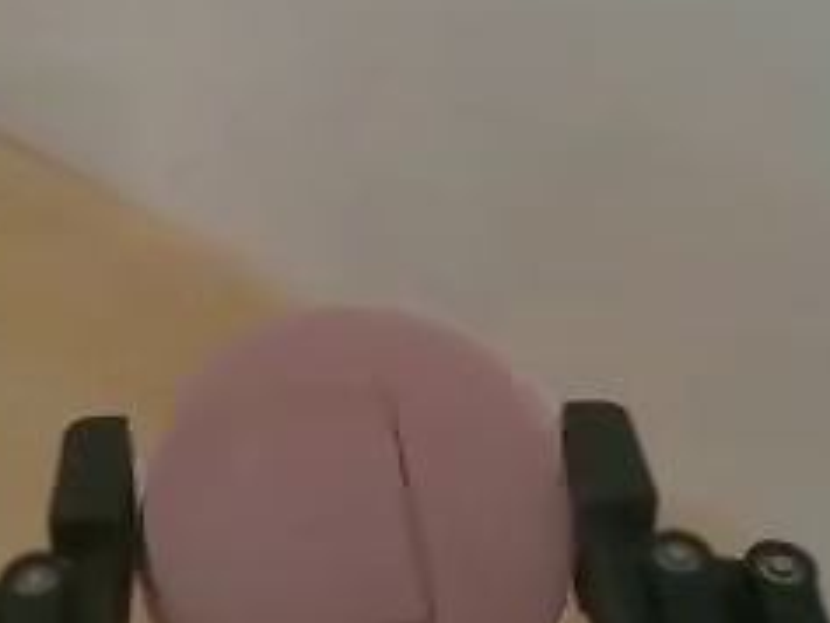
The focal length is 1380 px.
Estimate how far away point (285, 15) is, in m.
0.277
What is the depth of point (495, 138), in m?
0.276
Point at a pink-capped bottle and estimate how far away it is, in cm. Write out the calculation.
Pixel: (355, 568)
Opposite edges: (145, 526), (569, 526)
Size in the image = 569 - 145 = 424 px
Real size ≈ 4.7 cm
Depth = focal length · real size / size in the image = 1380 · 4.7 / 424 = 15.3 cm
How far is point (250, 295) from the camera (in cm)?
33.3
